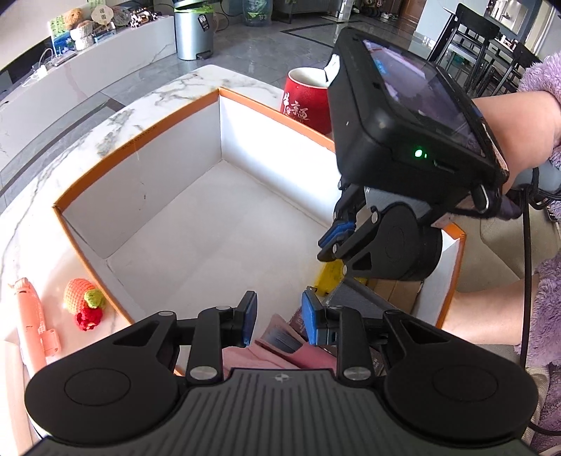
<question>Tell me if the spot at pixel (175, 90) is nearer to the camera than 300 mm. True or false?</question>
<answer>False</answer>
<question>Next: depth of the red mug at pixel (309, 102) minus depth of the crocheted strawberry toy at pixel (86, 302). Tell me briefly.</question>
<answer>Around 128 mm deeper.</answer>
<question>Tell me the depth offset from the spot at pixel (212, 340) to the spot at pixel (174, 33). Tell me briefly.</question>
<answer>About 1195 mm.</answer>
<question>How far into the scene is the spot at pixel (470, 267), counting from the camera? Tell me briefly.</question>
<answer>About 306 mm.</answer>
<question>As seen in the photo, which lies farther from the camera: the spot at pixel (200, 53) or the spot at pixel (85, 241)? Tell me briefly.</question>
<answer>The spot at pixel (200, 53), by depth.</answer>
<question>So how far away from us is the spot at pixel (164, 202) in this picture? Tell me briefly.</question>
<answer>I'd estimate 283 mm.</answer>
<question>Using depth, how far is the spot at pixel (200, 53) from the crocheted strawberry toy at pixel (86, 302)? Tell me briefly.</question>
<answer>About 1700 mm.</answer>
